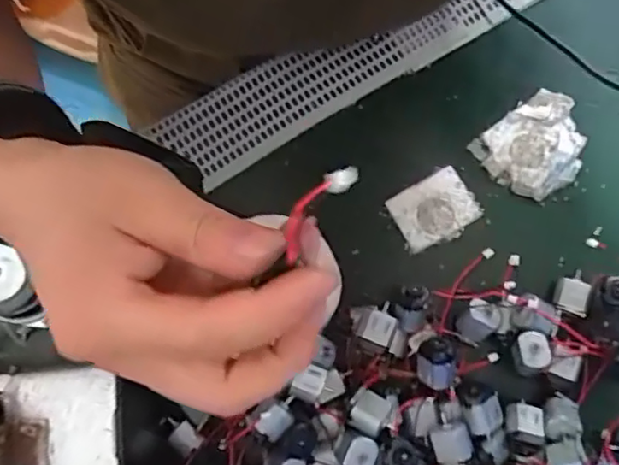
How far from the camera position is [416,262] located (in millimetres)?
351

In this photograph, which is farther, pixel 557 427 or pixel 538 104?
pixel 538 104

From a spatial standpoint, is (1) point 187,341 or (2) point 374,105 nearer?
(1) point 187,341

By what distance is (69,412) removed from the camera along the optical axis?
0.275m

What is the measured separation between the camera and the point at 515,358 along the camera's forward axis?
31.9 centimetres

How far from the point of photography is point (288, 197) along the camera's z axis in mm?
362

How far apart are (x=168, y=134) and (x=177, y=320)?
0.221 meters

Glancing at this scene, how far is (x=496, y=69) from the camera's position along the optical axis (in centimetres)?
36.5

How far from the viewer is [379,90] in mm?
366

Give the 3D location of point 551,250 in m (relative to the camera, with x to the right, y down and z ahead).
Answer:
(0.143, 0.010, 0.349)

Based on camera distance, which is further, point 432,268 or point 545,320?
point 432,268

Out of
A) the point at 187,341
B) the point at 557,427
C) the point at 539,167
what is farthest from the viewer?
the point at 539,167

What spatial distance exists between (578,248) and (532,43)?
0.130 m

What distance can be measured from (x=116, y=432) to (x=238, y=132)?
0.593 feet

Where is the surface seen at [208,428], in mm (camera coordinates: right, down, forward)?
(-53, 104, 330)

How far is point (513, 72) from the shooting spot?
364 millimetres

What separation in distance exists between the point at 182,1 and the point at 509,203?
0.213m

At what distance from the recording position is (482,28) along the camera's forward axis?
367 mm

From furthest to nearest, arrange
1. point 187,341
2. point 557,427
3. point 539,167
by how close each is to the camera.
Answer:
point 539,167, point 557,427, point 187,341

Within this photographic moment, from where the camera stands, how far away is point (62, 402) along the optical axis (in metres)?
0.276

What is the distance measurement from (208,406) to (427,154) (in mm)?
222

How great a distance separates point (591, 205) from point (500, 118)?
7.5 cm

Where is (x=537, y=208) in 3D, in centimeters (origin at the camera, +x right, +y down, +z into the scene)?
(13.6, -1.5, 35.2)
